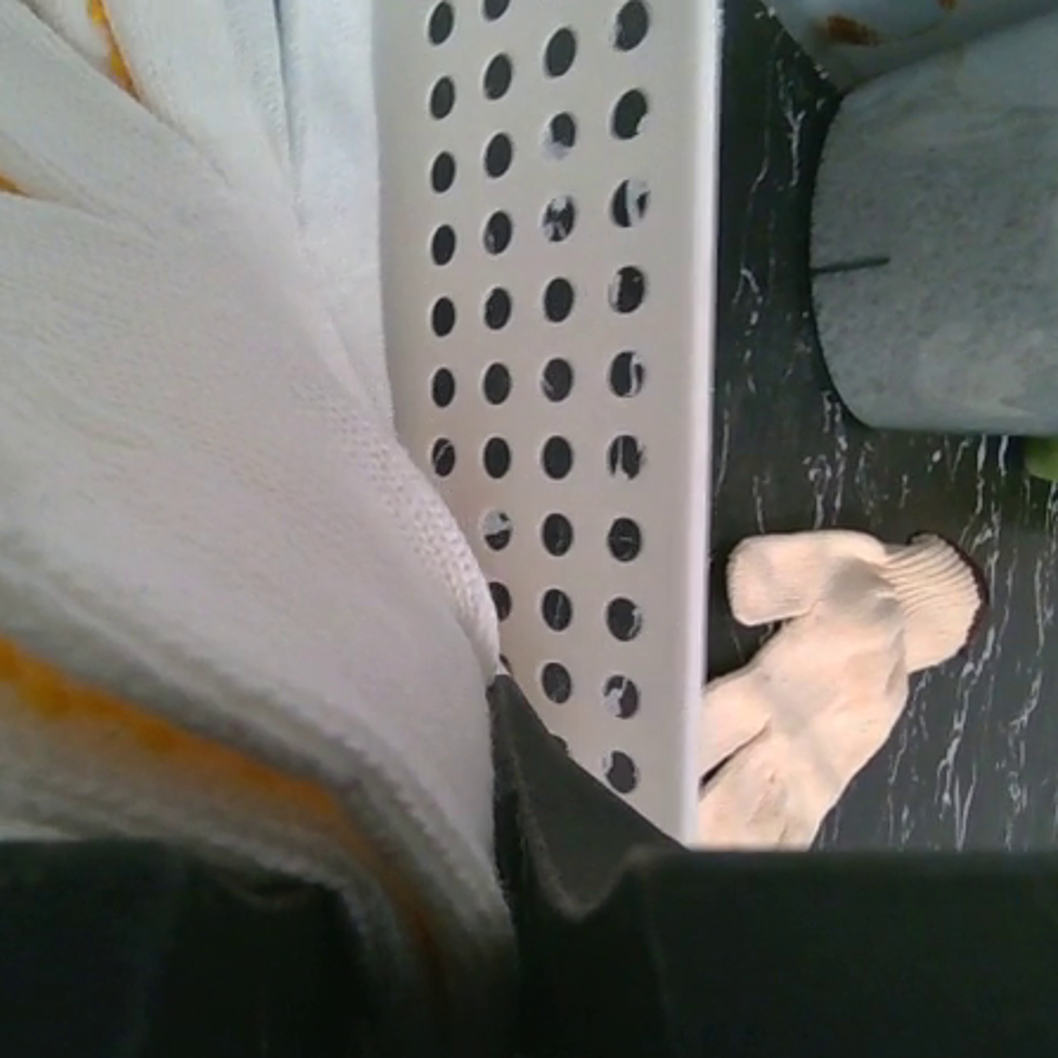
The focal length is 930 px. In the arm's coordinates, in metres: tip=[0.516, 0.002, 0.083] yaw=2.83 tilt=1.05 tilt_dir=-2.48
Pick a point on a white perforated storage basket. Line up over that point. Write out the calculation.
White perforated storage basket: pixel (547, 124)
Where the gripper would land: (230, 647)
Error right in the image ≈ 0.033 m
Error up in the image ≈ 0.100 m
Image right, in the arm's axes = (cos(yaw), sin(yaw)) = (cos(2.83), sin(2.83)) = (-0.952, 0.307)
Image up, in the arm's axes = (-sin(yaw), cos(yaw)) = (-0.307, -0.952)
Move = error right · image right + error up · image up = 0.033 · (-0.952, 0.307) + 0.100 · (-0.307, -0.952) = (-0.062, -0.085) m
Target = tip + move = (0.516, 0.002) + (-0.062, -0.085) = (0.454, -0.083) m
Distance to move = √((-0.062)² + (-0.085)²) = 0.105 m
Lined up before the move (within 0.02 m)? 0.105 ≥ 0.02, so no
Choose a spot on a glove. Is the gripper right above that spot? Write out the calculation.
Glove: pixel (794, 723)
Where the gripper would land: (230, 647)
Error right in the image ≈ 0.239 m
Error up in the image ≈ -0.053 m
Image right, in the arm's axes = (cos(yaw), sin(yaw)) = (cos(2.83), sin(2.83)) = (-0.952, 0.307)
Image up, in the arm's axes = (-sin(yaw), cos(yaw)) = (-0.307, -0.952)
Move = error right · image right + error up · image up = 0.239 · (-0.952, 0.307) + (-0.053) · (-0.307, -0.952) = (-0.211, 0.124) m
Target = tip + move = (0.516, 0.002) + (-0.211, 0.124) = (0.305, 0.126) m
Distance to move = √((-0.211)² + 0.124²) = 0.245 m
Lined up (within 0.02 m)? 0.245 ≥ 0.02, so no
